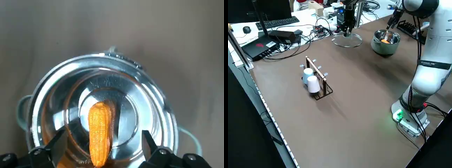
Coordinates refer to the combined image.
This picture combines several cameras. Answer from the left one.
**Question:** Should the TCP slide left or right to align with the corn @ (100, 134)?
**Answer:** left

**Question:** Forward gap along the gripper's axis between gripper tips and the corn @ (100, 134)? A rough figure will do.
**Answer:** 9 cm

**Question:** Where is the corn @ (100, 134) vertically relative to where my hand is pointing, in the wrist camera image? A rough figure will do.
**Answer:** down: 5 cm

